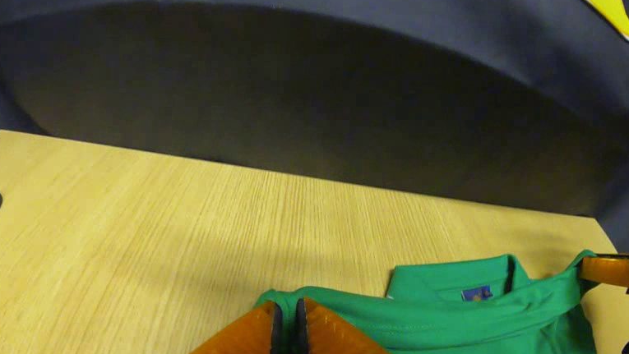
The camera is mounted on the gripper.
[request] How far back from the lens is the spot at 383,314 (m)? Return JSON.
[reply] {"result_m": 0.150}
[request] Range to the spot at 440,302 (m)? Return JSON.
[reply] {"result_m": 0.163}
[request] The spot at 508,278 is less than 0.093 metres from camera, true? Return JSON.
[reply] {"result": false}
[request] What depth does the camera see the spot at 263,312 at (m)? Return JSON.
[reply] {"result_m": 0.118}
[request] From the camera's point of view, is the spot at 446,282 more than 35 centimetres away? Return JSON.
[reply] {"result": false}
